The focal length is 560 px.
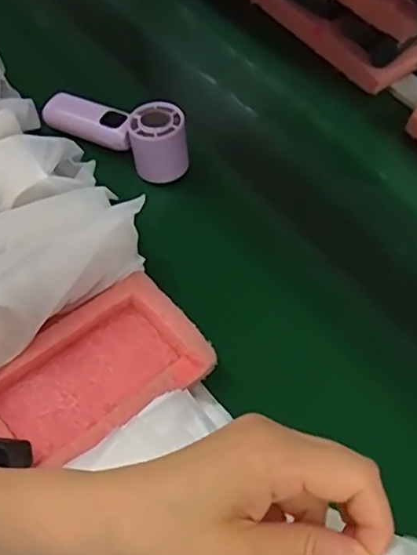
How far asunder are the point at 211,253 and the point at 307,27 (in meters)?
0.345

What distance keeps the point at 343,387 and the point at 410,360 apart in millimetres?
68

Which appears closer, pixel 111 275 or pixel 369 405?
pixel 111 275

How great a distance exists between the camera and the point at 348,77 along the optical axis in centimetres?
69.7

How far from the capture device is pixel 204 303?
0.540 meters

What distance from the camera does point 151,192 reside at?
558 millimetres

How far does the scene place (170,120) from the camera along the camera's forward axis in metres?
0.538

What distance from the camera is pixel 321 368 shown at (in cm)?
56.3

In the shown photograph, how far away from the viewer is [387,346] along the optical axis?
55.5 centimetres

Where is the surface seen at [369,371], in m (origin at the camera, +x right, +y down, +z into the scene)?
(0.158, 0.093, 0.558)

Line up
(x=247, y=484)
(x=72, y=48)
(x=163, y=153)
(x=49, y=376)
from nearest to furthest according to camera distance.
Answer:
(x=247, y=484), (x=49, y=376), (x=163, y=153), (x=72, y=48)

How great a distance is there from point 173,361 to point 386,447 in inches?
9.76

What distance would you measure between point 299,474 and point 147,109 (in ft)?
1.357

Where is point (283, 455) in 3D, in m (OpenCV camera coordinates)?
(0.030, 0.071, 0.222)

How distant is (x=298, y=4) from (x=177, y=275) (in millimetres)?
401

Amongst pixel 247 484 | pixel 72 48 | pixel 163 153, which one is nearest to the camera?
pixel 247 484

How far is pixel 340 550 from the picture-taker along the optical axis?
8.78 inches

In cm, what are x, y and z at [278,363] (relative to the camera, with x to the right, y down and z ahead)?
(7.0, 8.6, 56.3)

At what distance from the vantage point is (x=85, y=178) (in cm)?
48.9

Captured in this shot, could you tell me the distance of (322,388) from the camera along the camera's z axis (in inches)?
22.15

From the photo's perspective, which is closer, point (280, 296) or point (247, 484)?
point (247, 484)

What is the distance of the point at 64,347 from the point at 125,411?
0.264ft
